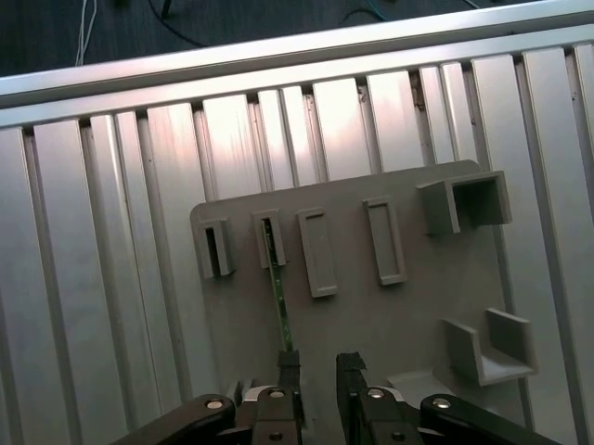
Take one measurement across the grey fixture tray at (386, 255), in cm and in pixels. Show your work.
True span ≈ 20.5 cm
Edge pixels: (213, 336), (501, 289)
Span in the image = √((501 − 213)² + (336 − 289)²) = 292 px
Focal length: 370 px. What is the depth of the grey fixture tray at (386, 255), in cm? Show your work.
Depth = focal length × true span ÷ span in the image = 370 × 20.5 ÷ 292 = 26.0 cm
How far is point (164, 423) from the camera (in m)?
0.095
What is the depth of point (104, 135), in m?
0.258
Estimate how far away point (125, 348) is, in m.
0.255
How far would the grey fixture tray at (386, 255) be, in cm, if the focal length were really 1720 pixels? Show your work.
Depth = focal length × true span ÷ span in the image = 1720 × 20.5 ÷ 292 = 120.8 cm
